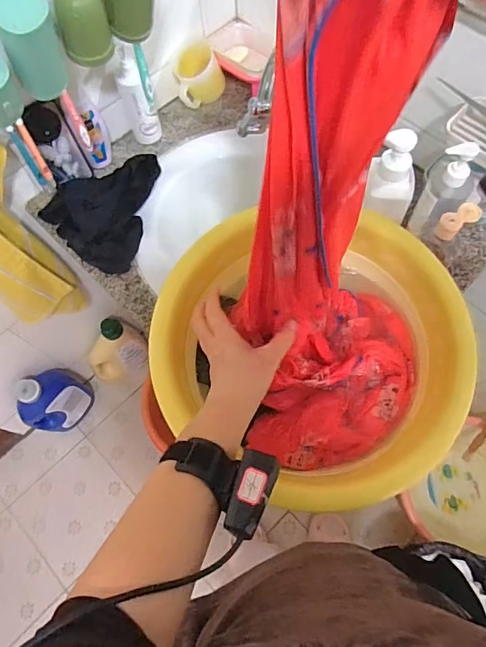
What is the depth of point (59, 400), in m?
1.252
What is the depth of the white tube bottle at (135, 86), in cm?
78.5
